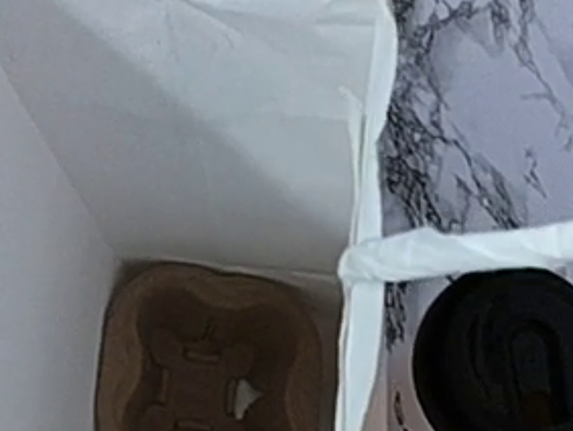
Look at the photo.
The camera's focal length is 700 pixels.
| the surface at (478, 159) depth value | 43.8 cm. |
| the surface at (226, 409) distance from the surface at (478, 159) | 24.4 cm. |
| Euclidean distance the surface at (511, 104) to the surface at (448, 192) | 8.8 cm. |
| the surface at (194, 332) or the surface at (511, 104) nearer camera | The surface at (194, 332). |
